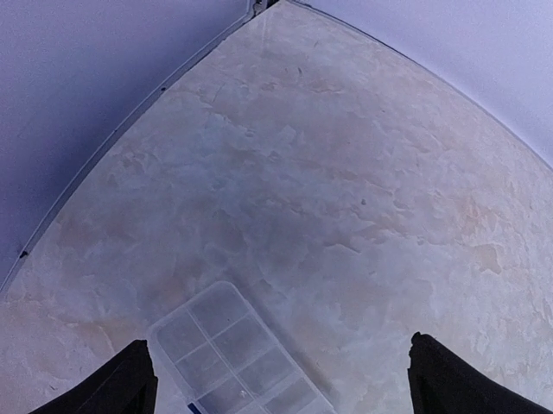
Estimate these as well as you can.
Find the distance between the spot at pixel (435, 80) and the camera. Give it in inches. about 12.4 in
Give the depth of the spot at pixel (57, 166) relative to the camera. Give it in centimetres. about 22.1 cm
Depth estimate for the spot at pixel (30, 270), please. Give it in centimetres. about 17.6 cm
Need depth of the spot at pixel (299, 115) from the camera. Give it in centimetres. about 26.0 cm
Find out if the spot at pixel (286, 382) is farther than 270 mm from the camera no
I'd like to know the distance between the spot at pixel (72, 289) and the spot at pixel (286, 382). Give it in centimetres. about 16.2 cm
